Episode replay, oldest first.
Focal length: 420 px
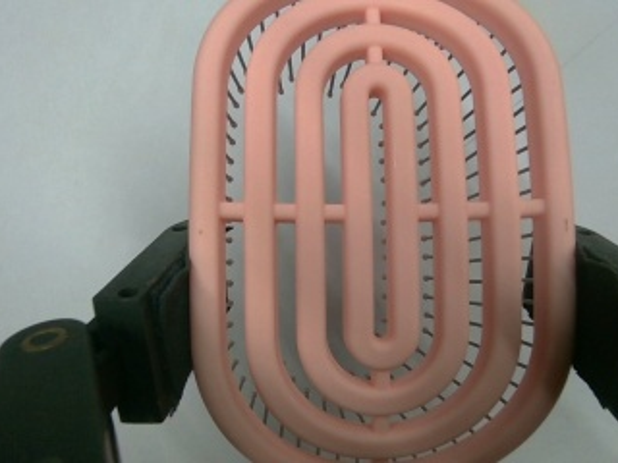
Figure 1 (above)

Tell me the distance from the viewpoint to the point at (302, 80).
8.1 cm
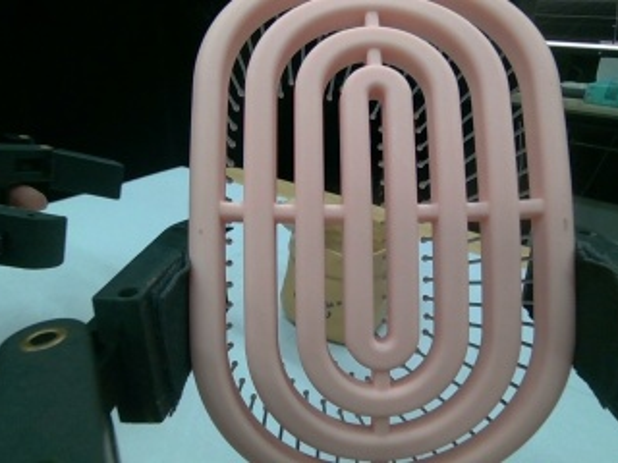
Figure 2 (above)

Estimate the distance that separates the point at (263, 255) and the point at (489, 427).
5.1 cm
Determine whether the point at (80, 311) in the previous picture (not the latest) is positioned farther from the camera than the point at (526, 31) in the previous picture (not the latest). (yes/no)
yes
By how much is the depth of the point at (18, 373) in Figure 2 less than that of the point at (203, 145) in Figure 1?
2.1 cm
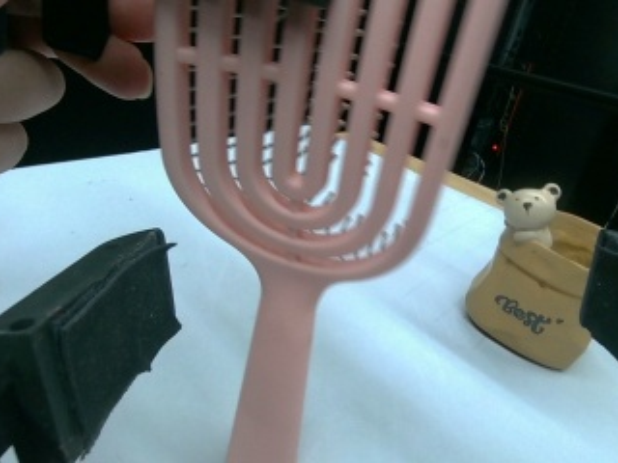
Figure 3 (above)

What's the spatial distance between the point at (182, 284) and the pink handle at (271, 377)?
16.0 cm
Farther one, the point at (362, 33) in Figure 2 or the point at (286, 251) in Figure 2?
the point at (286, 251) in Figure 2
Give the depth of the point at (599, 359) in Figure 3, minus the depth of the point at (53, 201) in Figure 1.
11.3 cm
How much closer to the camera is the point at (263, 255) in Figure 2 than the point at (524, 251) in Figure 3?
16.4 cm
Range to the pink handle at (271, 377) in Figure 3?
14.6 cm
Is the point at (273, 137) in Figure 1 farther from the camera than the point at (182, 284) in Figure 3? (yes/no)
no
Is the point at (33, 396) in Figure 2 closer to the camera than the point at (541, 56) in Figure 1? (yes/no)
yes
